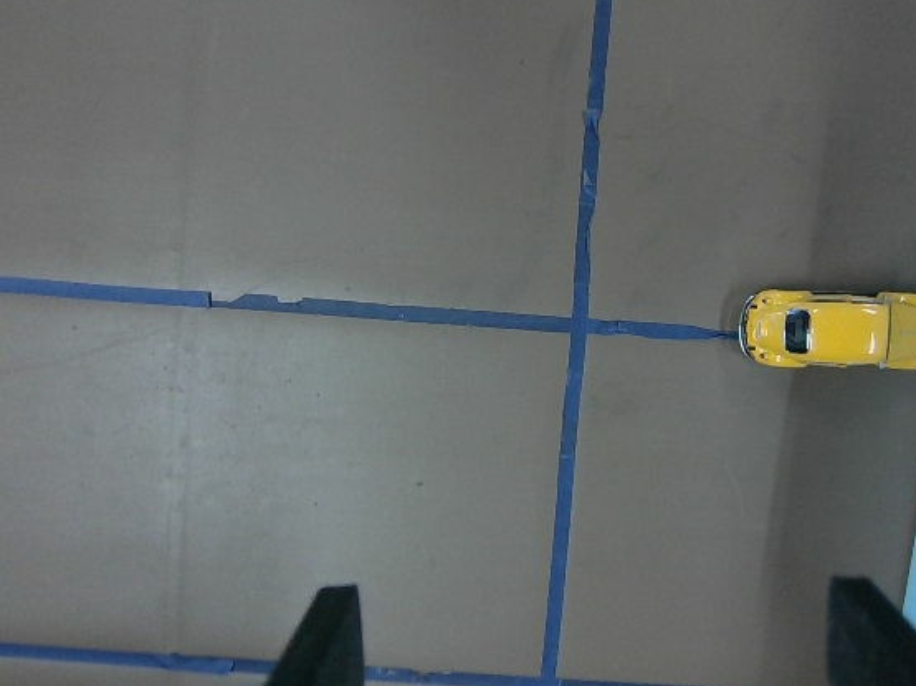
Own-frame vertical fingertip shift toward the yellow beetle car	Up
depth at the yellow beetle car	18.1 inches
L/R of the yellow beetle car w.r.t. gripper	Right
